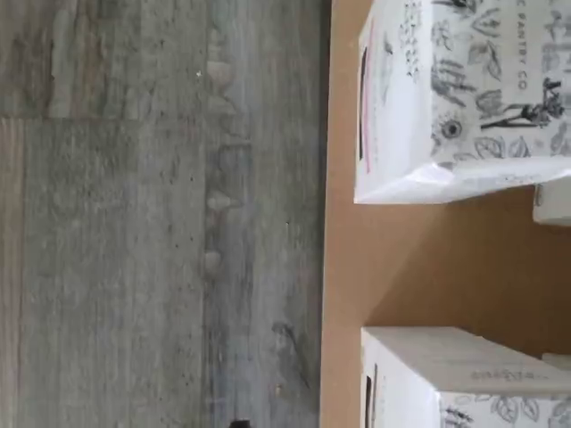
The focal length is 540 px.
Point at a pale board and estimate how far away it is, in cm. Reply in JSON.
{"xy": [419, 259], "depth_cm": 37.6}
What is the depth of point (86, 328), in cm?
43.0
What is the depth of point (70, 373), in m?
0.43
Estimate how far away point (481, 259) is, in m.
0.38
